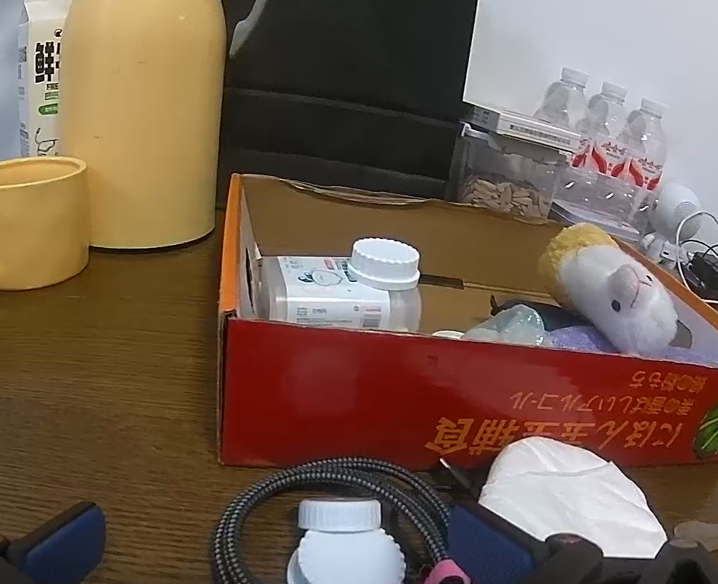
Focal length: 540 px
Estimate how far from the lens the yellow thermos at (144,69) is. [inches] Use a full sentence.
Looking through the camera, the yellow thermos at (144,69) is about 13.6 inches away.
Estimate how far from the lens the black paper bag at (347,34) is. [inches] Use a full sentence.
Looking through the camera, the black paper bag at (347,34) is about 19.1 inches away.
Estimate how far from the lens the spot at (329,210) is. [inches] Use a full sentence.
Looking through the camera, the spot at (329,210) is about 15.6 inches away.
